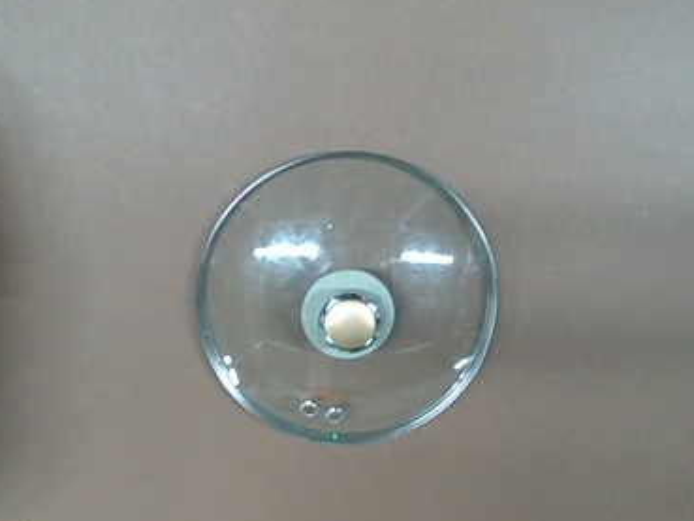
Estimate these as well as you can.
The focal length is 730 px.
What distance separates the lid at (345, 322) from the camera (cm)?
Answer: 53.3 cm.
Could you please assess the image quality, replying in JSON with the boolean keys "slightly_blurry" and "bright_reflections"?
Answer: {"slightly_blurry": true, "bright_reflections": true}
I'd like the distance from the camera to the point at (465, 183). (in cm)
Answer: 58.2 cm.
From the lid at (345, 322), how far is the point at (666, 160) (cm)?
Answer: 28.3 cm.
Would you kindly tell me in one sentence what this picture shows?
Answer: A round, clear glass lid with a metal rim and a central knob rests on a plain brownish surface, seen from above.
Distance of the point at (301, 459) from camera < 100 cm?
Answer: Yes.
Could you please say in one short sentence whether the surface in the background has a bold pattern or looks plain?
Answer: The surface looks plain, with no bold pattern.
